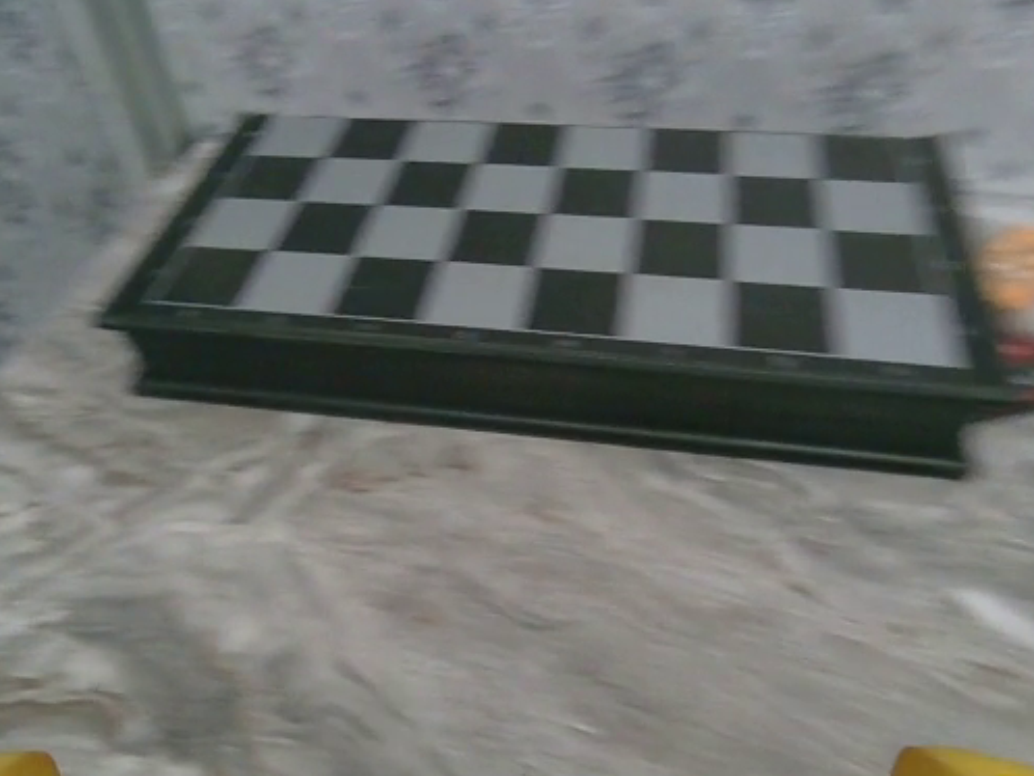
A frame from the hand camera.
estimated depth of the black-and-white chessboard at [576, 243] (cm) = 35
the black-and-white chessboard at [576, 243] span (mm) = 350
